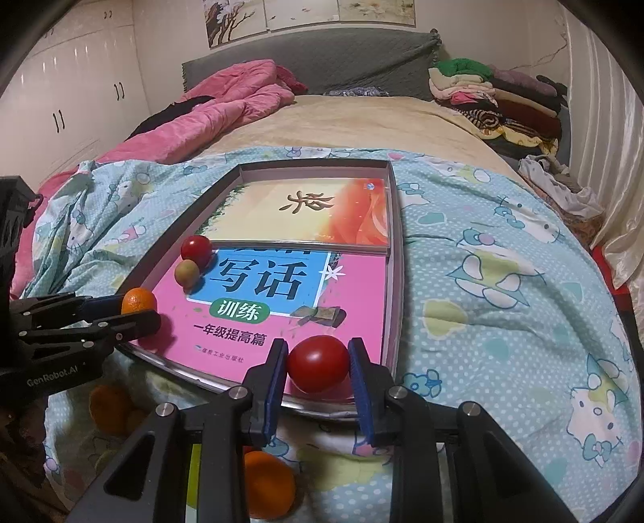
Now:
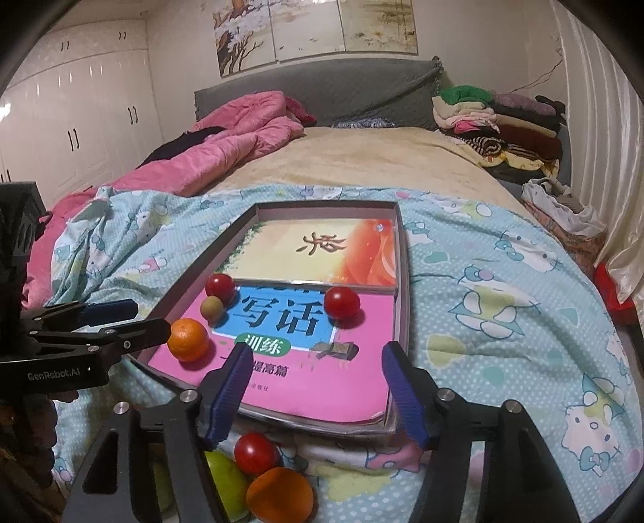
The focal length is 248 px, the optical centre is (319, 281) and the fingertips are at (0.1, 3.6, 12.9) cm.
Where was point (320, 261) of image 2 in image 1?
[305, 219]
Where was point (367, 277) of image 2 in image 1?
[356, 236]
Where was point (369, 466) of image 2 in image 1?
[357, 453]
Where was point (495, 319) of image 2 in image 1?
[498, 286]
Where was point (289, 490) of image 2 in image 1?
[268, 480]
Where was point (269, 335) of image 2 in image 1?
[247, 300]
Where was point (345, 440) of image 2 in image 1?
[330, 422]
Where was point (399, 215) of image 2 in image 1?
[392, 175]
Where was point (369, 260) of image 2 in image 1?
[358, 219]
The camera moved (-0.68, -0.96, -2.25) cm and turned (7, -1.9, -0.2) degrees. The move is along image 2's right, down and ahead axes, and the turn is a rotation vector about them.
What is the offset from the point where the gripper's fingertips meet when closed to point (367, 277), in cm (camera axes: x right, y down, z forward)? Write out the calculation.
Match in image 1: (356, 236)
Lens distortion: too large to triangulate
Depth ≈ 23.9 cm
Right of the camera = (x − centre x) × depth ÷ focal length = (367 − 319) × 23.9 ÷ 248 = 4.6 cm
Down from the camera = (y − centre y) × depth ÷ focal length = (277 − 281) × 23.9 ÷ 248 = -0.4 cm
From the fingertips = (right, down, depth) − fingertips = (4.6, -0.4, 23.9) − (0.1, 3.6, 12.9) = (4.5, -4.0, 11.0) cm
Is that point where the fingertips would close? no
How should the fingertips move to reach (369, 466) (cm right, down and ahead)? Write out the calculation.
Match in image 1: (357, 453)
Lens distortion: too large to triangulate
Depth ≈ 11.3 cm
Right of the camera ≈ 2.9 cm
Down from the camera ≈ 10.9 cm
From the fingertips = (right, down, depth) − fingertips = (2.9, 10.9, 11.3) − (0.1, 3.6, 12.9) = (2.8, 7.3, -1.6) cm
Is that point where the fingertips would close? no
